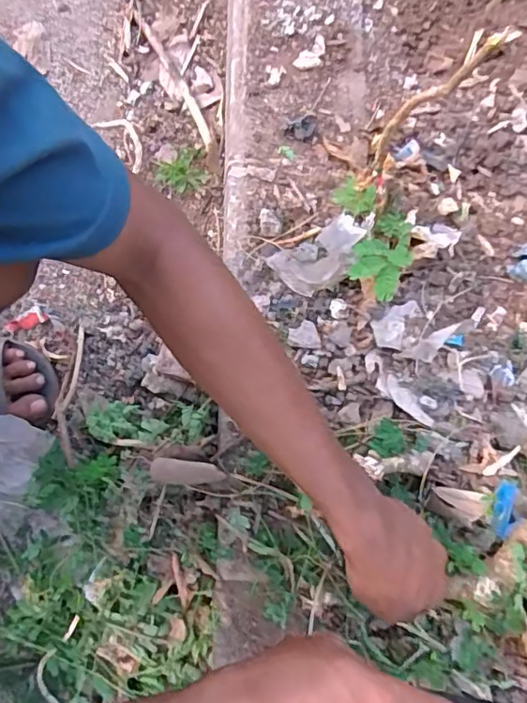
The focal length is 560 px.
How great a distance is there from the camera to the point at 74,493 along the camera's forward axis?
0.57m

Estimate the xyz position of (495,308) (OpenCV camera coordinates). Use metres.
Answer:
(0.227, -0.045, 0.585)

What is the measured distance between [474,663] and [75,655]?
0.37 meters

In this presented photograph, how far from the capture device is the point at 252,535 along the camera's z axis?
0.52 m

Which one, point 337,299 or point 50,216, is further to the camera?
point 337,299

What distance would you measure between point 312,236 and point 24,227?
0.36 meters

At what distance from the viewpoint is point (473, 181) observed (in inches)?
24.03

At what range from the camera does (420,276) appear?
0.55 meters

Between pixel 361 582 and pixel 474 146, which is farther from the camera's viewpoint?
pixel 474 146

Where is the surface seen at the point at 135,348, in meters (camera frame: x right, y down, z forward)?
(-0.155, -0.004, 0.654)

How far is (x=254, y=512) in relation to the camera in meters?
0.53

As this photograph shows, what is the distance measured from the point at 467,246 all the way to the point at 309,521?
31.0 centimetres

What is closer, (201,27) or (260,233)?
(260,233)

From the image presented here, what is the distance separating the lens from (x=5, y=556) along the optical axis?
1.919ft

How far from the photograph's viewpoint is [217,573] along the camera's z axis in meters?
0.53

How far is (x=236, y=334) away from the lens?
0.35 meters

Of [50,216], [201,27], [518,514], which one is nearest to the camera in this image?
[50,216]

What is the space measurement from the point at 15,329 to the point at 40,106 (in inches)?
16.92

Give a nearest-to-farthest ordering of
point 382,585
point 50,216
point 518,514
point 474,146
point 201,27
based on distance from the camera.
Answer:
point 50,216 < point 382,585 < point 518,514 < point 474,146 < point 201,27

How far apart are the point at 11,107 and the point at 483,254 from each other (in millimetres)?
485

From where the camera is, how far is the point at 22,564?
553 mm

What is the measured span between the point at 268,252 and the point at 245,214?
2.06 inches

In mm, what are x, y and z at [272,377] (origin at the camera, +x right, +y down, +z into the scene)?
(4, 16, 368)
